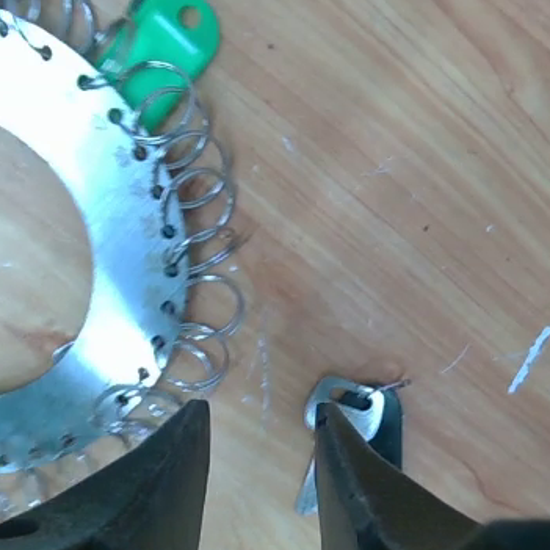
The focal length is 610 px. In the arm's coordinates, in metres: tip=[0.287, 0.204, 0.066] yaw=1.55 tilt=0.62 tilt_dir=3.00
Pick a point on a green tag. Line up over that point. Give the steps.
Green tag: at (174, 28)
Going straight down, the gripper lands at: (253, 358)
Gap right in the image ≈ -0.021 m
Gap up in the image ≈ 0.097 m
Image right, in the arm's axes = (cos(yaw), sin(yaw)) = (cos(1.55), sin(1.55)) = (0.021, 1.000)
Image up, in the arm's axes = (-sin(yaw), cos(yaw)) = (-1.000, 0.021)
Move = gap right × image right + gap up × image up = -0.021 × (0.021, 1.000) + 0.097 × (-1.000, 0.021) = (-0.097, -0.019) m
Goal = tip + move = (0.287, 0.204) + (-0.097, -0.019) = (0.190, 0.185) m
Length of the move = √((-0.097)² + (-0.019)²) = 0.099 m
Lined up before the move (within 0.02 m)? 0.099 ≥ 0.02, so no
